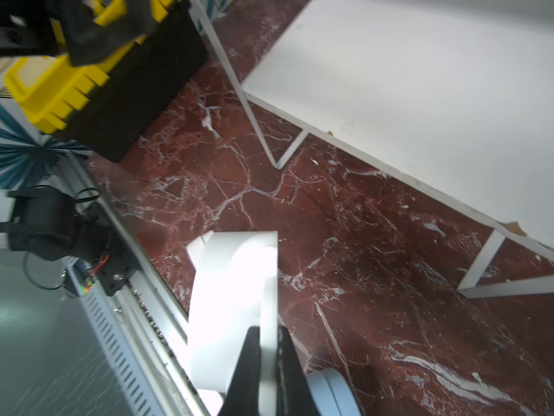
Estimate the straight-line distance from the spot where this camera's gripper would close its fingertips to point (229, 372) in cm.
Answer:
2.4

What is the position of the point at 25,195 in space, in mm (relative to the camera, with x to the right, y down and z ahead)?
(-351, -17, 306)

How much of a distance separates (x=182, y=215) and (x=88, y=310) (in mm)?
223

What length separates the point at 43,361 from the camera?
379 mm

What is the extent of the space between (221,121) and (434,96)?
0.377 meters

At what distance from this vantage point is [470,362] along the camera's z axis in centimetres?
25.6

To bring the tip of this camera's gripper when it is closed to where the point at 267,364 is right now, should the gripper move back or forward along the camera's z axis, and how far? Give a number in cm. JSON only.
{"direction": "back", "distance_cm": 1.8}

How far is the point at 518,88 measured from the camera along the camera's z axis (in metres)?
0.174

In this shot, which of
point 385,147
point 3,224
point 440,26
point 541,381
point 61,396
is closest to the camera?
point 385,147

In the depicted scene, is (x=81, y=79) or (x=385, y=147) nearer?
(x=385, y=147)

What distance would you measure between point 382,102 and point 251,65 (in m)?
0.397

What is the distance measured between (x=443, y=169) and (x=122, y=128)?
0.553 metres

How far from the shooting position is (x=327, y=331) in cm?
29.8

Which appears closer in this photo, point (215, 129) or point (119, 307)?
point (119, 307)

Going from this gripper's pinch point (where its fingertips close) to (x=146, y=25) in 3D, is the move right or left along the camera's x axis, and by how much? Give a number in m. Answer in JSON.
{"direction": "left", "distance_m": 0.056}

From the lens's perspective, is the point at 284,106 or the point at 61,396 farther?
the point at 61,396

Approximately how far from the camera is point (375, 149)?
187 mm

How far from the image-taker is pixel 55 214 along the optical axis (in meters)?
0.321

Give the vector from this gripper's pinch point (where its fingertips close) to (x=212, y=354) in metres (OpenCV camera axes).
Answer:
(-0.024, 0.011, 0.007)

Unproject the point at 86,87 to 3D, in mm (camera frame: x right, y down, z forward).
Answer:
(-330, -195, 385)

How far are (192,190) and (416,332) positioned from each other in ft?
1.272

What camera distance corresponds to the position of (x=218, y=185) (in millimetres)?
417

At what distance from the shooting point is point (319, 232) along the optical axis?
0.342m

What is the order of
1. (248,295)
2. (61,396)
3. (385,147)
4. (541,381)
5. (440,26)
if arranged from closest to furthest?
(248,295)
(385,147)
(440,26)
(541,381)
(61,396)

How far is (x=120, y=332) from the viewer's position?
364mm

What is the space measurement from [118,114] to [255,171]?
1.010 feet

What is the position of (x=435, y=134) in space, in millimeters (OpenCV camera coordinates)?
(117, -51, 179)
